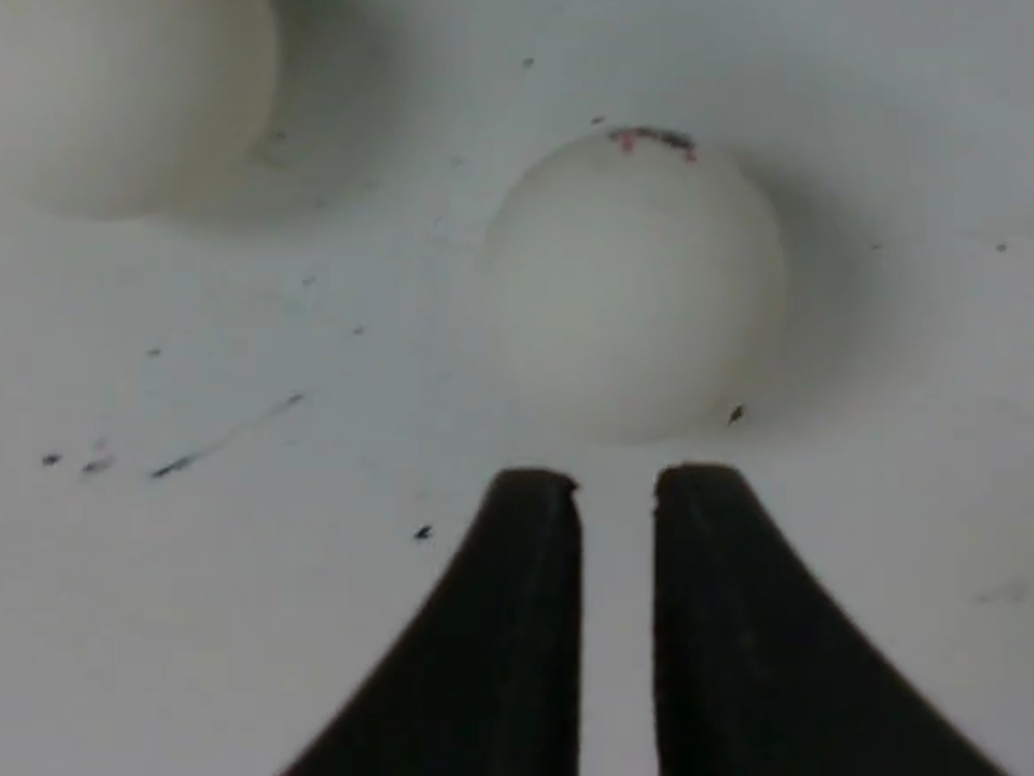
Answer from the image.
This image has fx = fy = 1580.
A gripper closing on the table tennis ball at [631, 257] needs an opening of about 3.9 centimeters.
